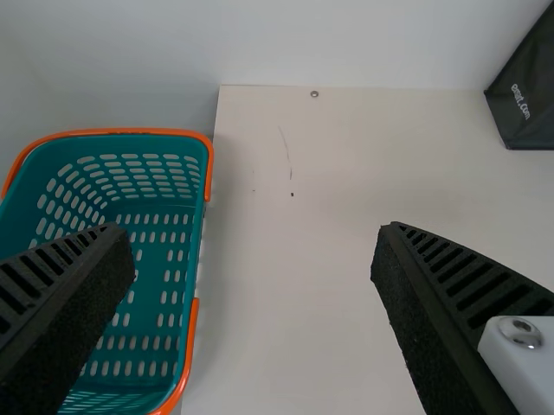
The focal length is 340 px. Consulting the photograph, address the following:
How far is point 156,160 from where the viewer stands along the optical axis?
0.550 meters

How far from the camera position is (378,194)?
0.507 metres

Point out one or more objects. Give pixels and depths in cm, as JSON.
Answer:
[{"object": "green basket", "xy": [165, 181], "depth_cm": 59.8}]

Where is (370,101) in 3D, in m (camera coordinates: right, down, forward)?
(0.164, -0.177, 0.593)

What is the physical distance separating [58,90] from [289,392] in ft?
2.090

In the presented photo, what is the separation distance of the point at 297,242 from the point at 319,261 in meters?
0.040

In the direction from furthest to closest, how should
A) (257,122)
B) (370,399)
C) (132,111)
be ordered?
(132,111)
(257,122)
(370,399)

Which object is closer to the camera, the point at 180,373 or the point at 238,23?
the point at 180,373

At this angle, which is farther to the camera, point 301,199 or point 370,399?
point 301,199

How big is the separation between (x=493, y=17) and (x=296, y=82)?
12.21 inches

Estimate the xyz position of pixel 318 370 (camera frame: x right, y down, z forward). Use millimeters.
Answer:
(49, 199, 396)

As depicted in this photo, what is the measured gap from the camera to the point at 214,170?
1.717ft

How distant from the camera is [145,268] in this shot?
60.0cm

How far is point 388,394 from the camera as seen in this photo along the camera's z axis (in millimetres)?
385

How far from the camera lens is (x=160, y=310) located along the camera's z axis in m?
0.558

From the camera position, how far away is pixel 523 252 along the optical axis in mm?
466

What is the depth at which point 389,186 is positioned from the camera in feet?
1.684

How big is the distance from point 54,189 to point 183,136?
0.211 meters
